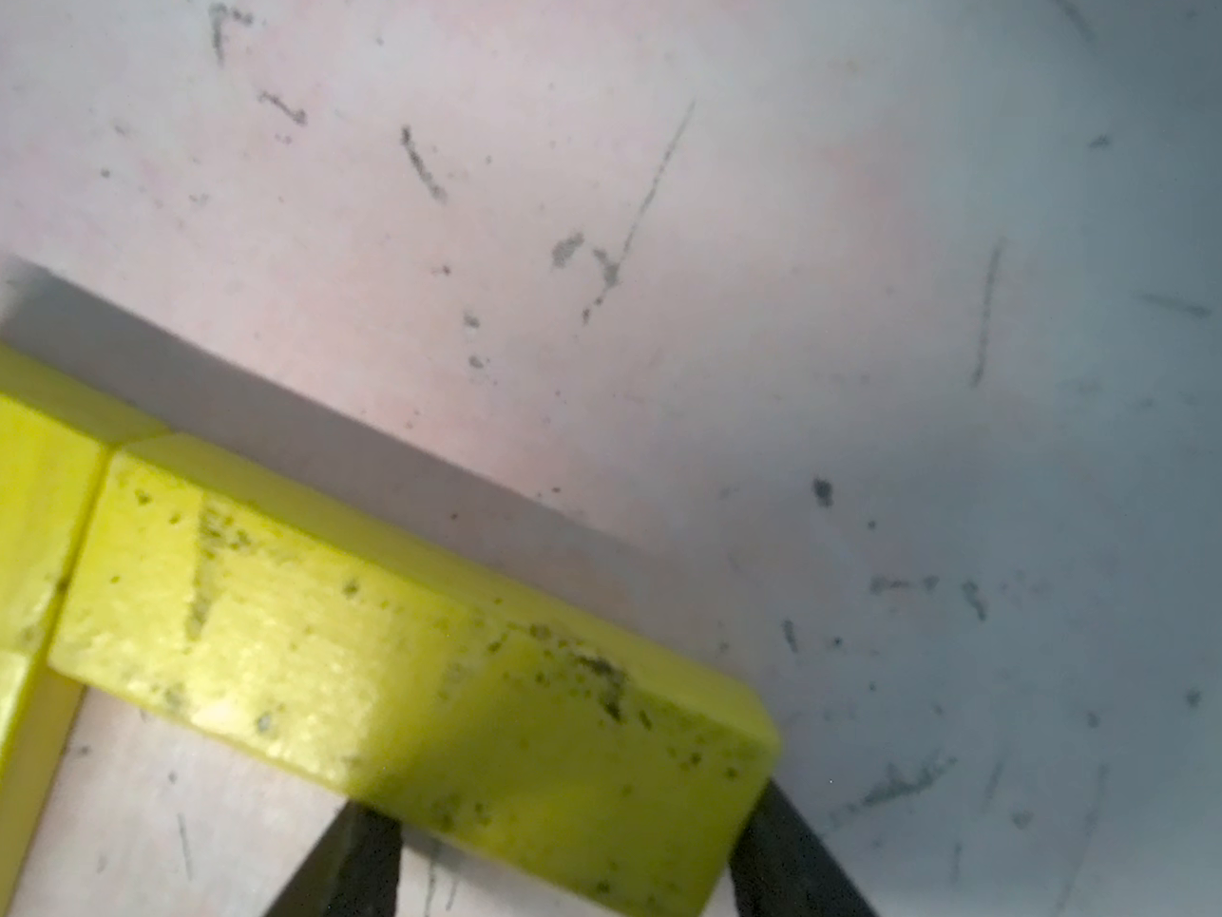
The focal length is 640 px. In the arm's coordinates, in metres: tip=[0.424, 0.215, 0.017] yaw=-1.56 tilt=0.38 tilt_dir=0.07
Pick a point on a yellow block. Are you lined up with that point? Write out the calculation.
Yellow block: pixel (414, 682)
Going straight down, the gripper lands at: (547, 799)
Offset right in the picture ≈ -0.017 m
Offset up in the picture ≈ 0.021 m
Picture right, in the arm's axes = (cos(yaw), sin(yaw)) = (cos(-1.56), sin(-1.56)) = (0.011, -1.000)
Picture up, in the arm's axes = (-sin(yaw), cos(yaw)) = (1.000, 0.011)
Move = offset right · picture right + offset up · picture up = -0.017 · (0.011, -1.000) + 0.021 · (1.000, 0.011) = (0.021, 0.017) m
Goal = tip + move = (0.424, 0.215) + (0.021, 0.017) = (0.445, 0.232) m
Distance to move = √(0.021² + 0.017²) = 0.027 m
Lined up (within 0.02 m)? 0.027 ≥ 0.02, so no
